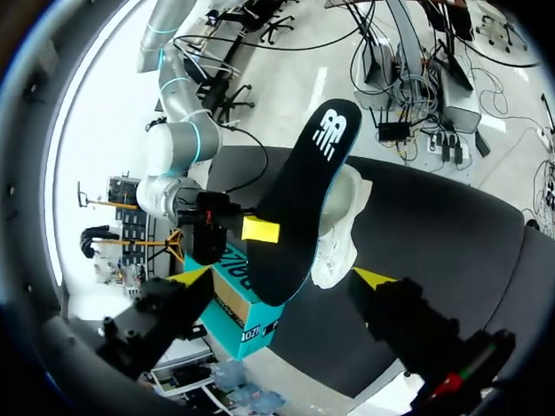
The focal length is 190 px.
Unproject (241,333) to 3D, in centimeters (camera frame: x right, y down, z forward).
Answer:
(-13.5, 47.5, 58.6)

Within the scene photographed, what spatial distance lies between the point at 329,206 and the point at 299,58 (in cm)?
208.4

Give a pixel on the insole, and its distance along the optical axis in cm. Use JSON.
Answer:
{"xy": [302, 205], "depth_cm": 19.2}

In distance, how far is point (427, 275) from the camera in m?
0.289

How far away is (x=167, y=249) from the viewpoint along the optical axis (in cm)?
288.6

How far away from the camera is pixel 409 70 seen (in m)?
0.564

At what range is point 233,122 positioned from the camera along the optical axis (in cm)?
220.1

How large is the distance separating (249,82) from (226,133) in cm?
83.0

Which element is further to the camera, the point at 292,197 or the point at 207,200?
the point at 207,200

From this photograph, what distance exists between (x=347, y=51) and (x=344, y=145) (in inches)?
73.45

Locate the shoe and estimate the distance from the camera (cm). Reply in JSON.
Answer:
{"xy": [342, 229], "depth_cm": 34.6}

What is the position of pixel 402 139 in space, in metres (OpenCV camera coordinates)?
(0.721, -0.392, 0.851)

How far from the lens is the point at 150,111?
2.174 metres

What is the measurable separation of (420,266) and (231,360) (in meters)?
2.682

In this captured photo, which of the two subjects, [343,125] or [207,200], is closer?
[343,125]

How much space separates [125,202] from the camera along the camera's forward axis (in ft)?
6.654

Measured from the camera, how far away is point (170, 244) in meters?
2.456

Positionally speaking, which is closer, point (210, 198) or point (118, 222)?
point (210, 198)

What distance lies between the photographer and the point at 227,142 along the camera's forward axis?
2.285 meters
